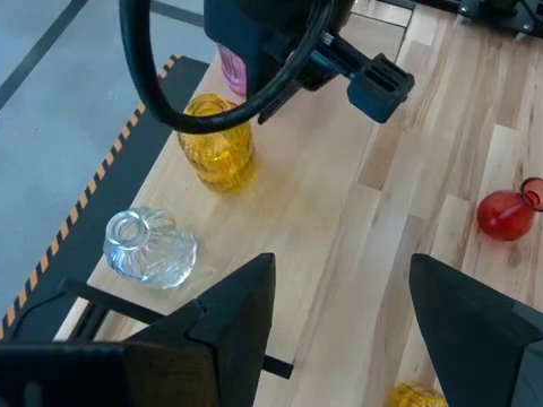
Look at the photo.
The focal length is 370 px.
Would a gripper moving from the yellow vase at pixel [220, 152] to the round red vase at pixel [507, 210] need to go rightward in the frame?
yes
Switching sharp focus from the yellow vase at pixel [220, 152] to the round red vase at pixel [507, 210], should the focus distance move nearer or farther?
farther
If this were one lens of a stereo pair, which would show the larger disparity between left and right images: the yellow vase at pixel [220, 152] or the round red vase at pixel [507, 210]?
the yellow vase
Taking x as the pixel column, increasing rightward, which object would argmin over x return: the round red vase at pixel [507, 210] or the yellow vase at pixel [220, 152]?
the yellow vase
